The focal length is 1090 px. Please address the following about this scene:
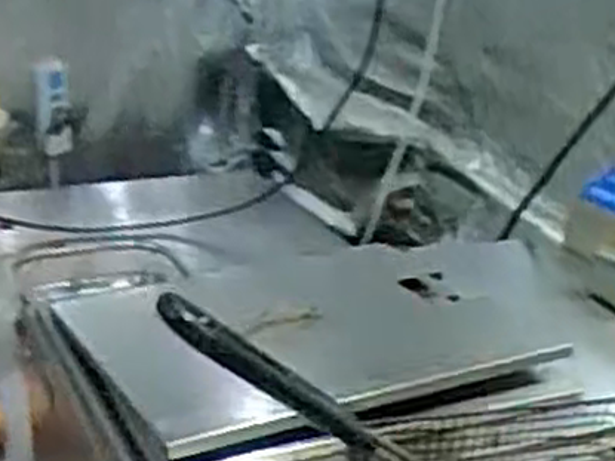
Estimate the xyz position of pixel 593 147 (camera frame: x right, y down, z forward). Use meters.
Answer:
(0.312, -0.089, 1.238)

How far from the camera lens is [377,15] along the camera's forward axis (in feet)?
5.872

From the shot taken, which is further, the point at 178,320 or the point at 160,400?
the point at 160,400

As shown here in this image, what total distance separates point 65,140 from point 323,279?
1.128 m

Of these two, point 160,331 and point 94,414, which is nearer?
point 94,414

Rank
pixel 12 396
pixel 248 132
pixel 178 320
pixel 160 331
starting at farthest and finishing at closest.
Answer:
pixel 248 132 → pixel 12 396 → pixel 160 331 → pixel 178 320

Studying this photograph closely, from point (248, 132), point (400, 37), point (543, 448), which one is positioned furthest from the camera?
point (248, 132)

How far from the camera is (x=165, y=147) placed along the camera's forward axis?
235.9cm

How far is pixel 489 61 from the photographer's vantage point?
5.338ft

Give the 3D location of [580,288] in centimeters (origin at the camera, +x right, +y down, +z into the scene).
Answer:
(25.1, 5.4, 103.5)

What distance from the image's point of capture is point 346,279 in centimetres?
100.0

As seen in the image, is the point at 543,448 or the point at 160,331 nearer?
the point at 543,448

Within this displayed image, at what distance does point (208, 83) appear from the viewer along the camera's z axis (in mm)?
2205

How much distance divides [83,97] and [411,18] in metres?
0.936

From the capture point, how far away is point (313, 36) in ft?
6.439

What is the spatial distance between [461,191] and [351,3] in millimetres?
436

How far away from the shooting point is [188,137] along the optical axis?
231.2 centimetres

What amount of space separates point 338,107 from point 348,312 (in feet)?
2.791

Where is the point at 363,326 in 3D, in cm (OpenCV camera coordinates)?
(5.1, 8.7, 99.4)

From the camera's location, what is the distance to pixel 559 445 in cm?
76.6

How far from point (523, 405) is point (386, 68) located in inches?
43.45

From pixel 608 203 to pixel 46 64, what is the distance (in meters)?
1.220

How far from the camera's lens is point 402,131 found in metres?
1.670
